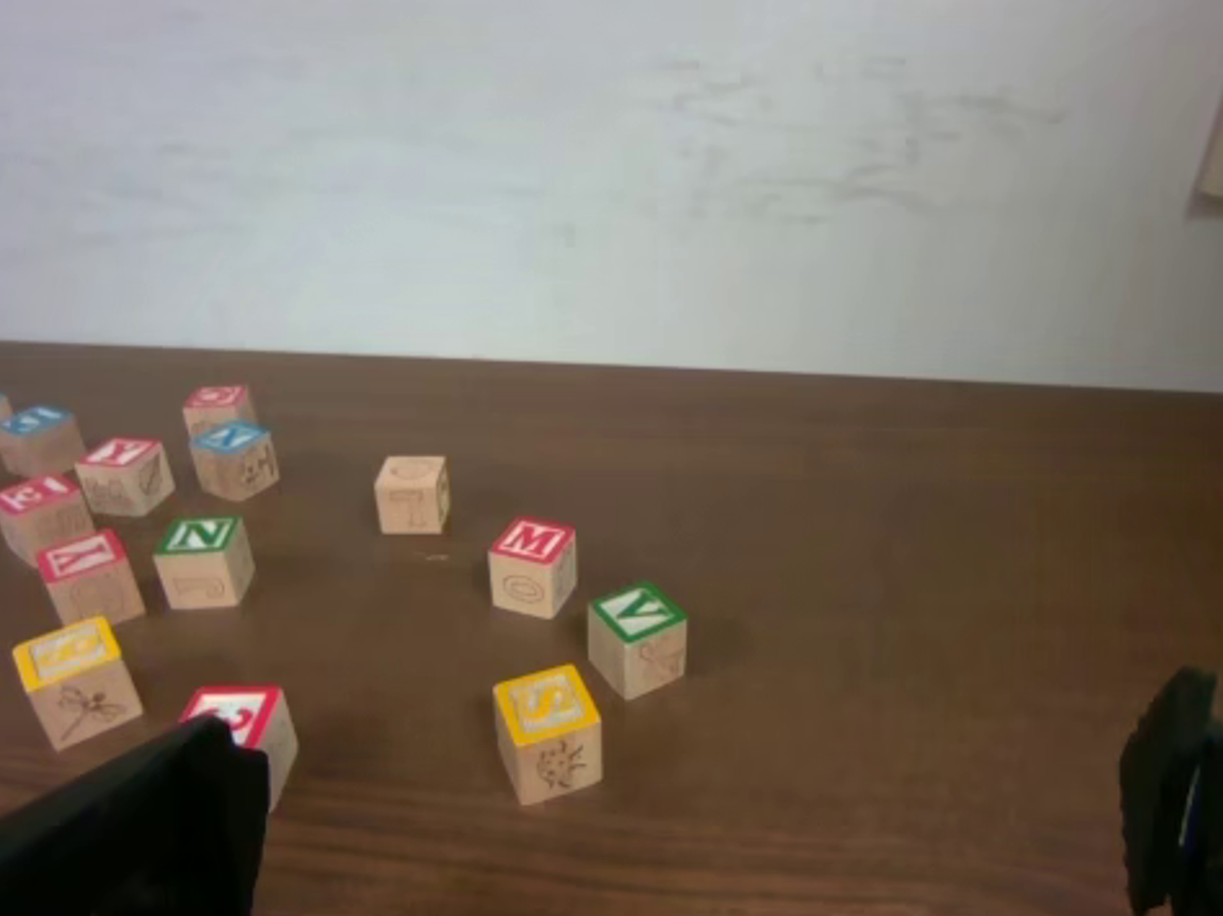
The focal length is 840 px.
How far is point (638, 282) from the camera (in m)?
0.60
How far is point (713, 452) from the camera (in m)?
0.52
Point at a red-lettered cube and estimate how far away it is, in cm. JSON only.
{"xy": [127, 486], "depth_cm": 42.9}
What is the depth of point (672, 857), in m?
0.27
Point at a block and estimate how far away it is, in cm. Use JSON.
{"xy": [545, 708], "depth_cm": 28.7}
